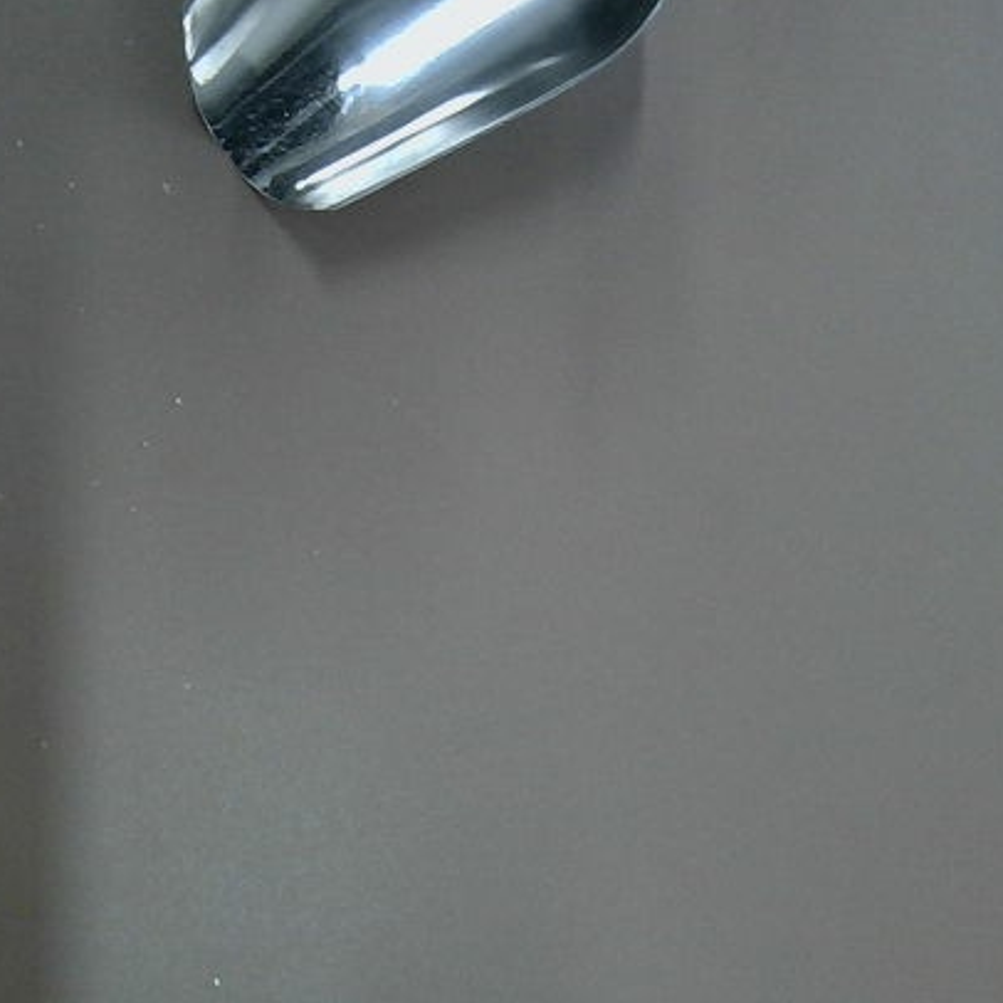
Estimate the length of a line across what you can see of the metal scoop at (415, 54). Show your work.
Physical size: about 12.2 cm
Edges: (184, 54), (616, 54)
Size in pixels = 616 - 184 = 432 px
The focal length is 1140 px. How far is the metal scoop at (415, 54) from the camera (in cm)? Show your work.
Distance = focal length * physical size / size in pixels = 1140 * 12.2 / 432 = 32.2 cm
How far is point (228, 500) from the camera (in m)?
0.349
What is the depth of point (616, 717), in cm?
36.4
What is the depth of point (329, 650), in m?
0.355
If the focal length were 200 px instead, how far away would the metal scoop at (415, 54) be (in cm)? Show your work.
Distance = focal length * physical size / size in pixels = 200 * 12.2 / 432 = 5.6 cm
